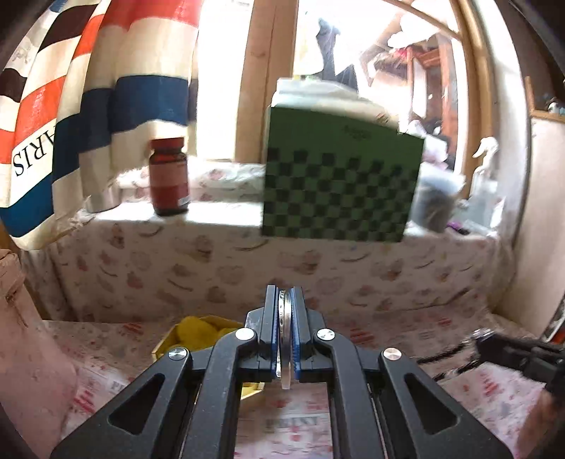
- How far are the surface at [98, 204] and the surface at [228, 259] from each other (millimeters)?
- 240 millimetres
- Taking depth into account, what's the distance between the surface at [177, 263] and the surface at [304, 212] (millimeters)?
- 178 millimetres
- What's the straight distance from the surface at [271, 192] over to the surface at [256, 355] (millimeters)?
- 159 millimetres
